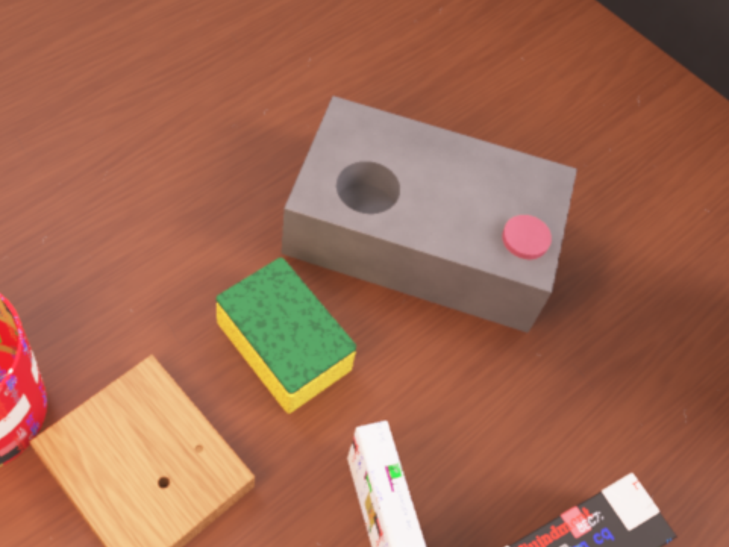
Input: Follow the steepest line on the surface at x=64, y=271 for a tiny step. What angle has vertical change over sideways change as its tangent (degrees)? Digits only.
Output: 0
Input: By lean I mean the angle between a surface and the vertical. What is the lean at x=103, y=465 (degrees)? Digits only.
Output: 90
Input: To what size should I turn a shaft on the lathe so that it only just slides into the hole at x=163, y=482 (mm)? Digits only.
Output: 8
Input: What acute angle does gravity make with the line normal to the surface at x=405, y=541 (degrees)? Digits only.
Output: 0
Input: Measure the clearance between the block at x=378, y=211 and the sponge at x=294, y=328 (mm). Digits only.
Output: 24
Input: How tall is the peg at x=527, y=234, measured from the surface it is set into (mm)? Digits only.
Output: 6
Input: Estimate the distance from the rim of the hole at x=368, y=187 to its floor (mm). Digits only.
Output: 28
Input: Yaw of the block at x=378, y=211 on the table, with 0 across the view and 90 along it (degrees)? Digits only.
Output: 17
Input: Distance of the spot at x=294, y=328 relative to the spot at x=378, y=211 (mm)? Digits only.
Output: 115
